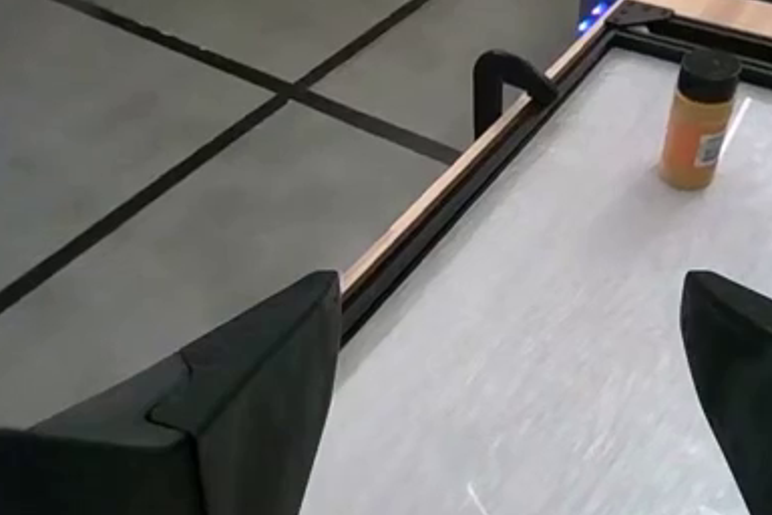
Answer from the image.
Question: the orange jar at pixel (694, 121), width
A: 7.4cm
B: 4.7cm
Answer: B

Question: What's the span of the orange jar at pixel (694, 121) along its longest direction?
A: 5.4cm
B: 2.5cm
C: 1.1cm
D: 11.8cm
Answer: D

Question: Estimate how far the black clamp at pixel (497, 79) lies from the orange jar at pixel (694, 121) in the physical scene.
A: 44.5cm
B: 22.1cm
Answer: B

